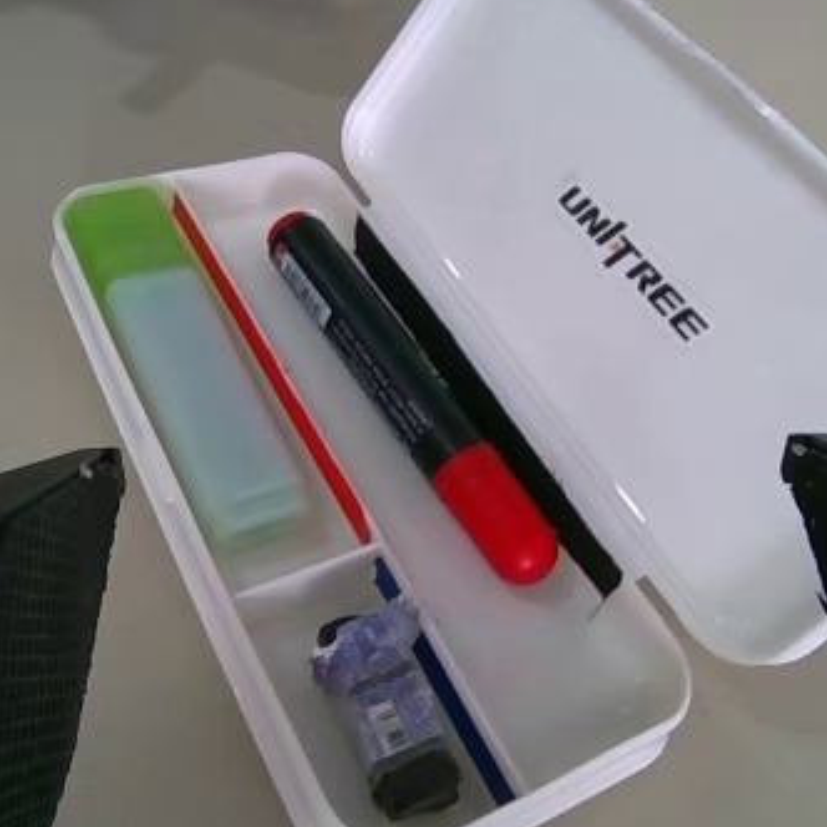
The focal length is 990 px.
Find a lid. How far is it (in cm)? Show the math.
Pixel: (671, 285)
Edge pixels: (540, 450), (808, 145)
Span in pixels = sqrt((808 - 540)^2 + (450 - 145)^2) = 406 px
Physical span ≈ 9.1 cm
Distance from the camera = focal length * physical span / span in pixels = 990 * 9.1 / 406 = 22.2 cm
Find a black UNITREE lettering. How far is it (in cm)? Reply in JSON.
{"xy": [604, 230], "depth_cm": 23.1}
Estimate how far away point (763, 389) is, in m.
0.20
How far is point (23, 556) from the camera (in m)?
0.08
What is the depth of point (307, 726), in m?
0.20
